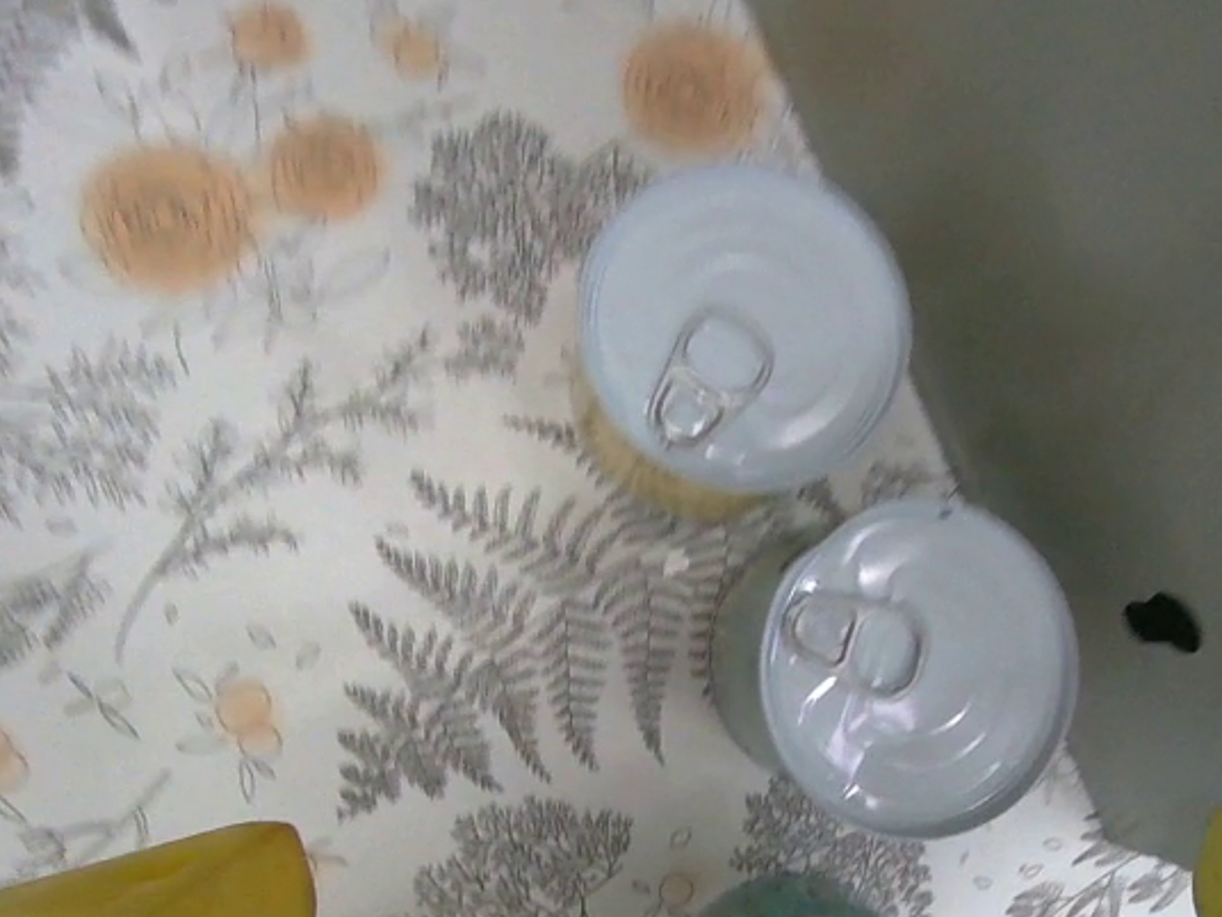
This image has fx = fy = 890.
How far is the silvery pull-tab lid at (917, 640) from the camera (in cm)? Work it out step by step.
Real size ≈ 7.2 cm
Opposite edges: (917, 502), (917, 836)
Apparent size = 836 - 502 = 334 px
Depth = focal length × real size / apparent size = 890 × 7.2 / 334 = 19.2 cm
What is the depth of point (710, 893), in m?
0.243
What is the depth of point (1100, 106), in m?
0.159
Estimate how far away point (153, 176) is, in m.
0.231
